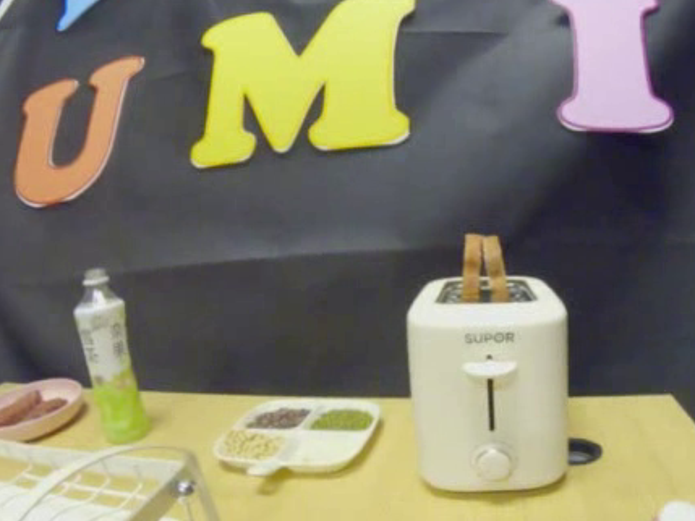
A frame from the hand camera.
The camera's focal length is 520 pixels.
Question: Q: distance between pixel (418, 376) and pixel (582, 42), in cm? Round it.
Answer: They're about 61 cm apart.

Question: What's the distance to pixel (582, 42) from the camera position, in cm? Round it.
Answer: Estimated at 65 cm.

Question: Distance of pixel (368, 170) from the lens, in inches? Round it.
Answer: It's 29 in away.

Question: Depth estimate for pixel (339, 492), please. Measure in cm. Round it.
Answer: 40 cm, roughly.

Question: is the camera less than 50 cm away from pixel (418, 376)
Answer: Yes

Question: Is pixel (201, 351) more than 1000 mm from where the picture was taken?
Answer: No

